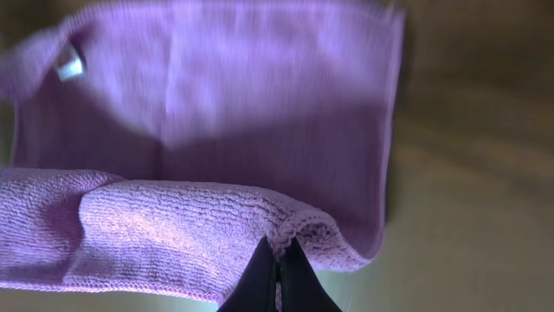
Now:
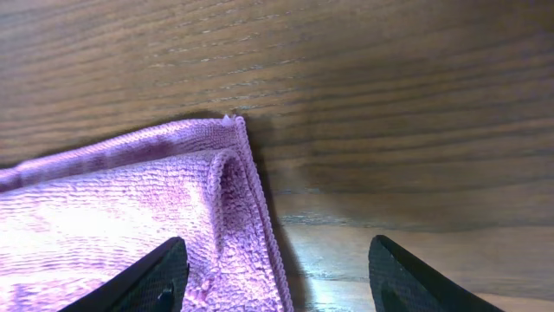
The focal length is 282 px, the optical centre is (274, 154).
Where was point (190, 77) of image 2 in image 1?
out of view
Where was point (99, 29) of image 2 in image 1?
out of view
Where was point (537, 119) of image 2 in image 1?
out of view
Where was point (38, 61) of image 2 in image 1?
out of view
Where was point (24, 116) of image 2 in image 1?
out of view
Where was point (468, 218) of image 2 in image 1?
out of view
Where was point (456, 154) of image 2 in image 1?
out of view
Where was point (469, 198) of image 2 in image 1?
out of view
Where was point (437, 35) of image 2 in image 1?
out of view
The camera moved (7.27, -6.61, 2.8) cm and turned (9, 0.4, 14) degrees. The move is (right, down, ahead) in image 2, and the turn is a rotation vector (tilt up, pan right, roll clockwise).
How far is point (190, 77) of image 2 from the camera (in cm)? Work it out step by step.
Same point in image 1: out of view, so can't triangulate
Depth by eye ≈ 14.5 cm
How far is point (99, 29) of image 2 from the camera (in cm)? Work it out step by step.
Same point in image 1: out of view, so can't triangulate
Depth by eye ≈ 16.0 cm
